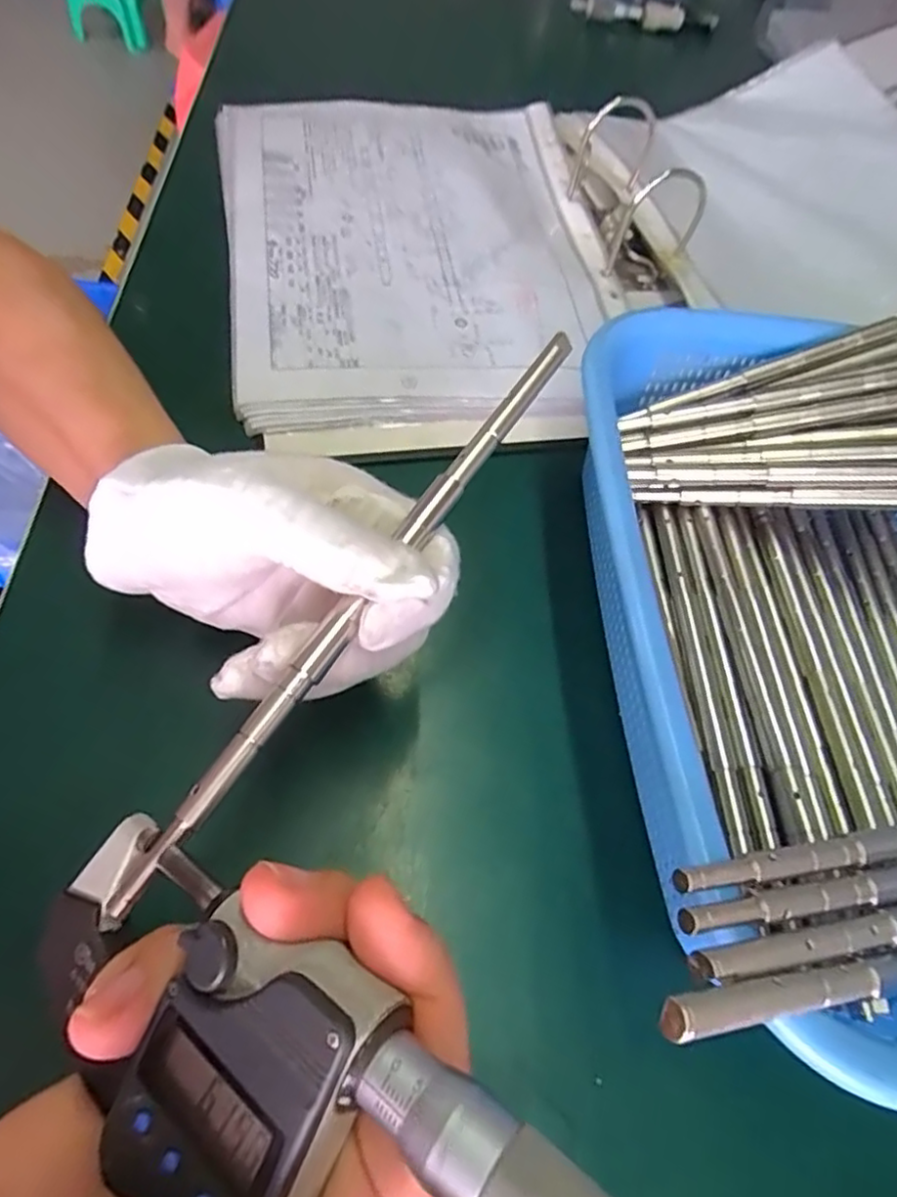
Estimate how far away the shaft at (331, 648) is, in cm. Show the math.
Endpoints: (567, 335), (103, 932)
Physical size: about 21.9 cm
Size in pixels = sqrt((567 - 103)^2 + (932 - 335)^2) = 756 px
Focal length: about 640 px
Depth = focal length * physical size / size in pixels = 640 * 21.9 / 756 = 18.5 cm
